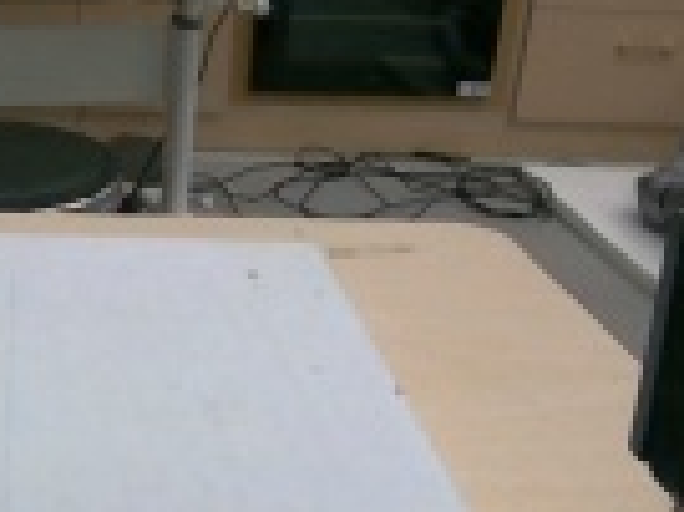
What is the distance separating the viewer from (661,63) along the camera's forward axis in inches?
115.92

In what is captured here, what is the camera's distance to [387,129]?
2.889m

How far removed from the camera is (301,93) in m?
2.846

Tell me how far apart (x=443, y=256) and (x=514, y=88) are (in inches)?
95.45

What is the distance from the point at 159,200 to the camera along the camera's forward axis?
7.341ft

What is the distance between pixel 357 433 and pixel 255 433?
0.030 metres

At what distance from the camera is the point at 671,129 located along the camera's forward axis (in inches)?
118.89

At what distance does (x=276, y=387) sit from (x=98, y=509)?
3.42 inches

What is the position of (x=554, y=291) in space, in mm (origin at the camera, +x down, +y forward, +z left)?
(15, 506, -86)

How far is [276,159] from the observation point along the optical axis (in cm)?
281.4

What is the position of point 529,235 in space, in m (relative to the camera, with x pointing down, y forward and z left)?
(-0.045, 2.473, -0.372)

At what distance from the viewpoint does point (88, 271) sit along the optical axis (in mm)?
419

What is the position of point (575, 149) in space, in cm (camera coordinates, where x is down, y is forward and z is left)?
(-27.1, 298.5, -55.8)

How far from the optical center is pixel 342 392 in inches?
14.10

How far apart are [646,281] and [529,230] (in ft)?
1.064

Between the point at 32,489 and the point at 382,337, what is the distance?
18.7 cm

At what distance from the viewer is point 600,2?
9.338 feet
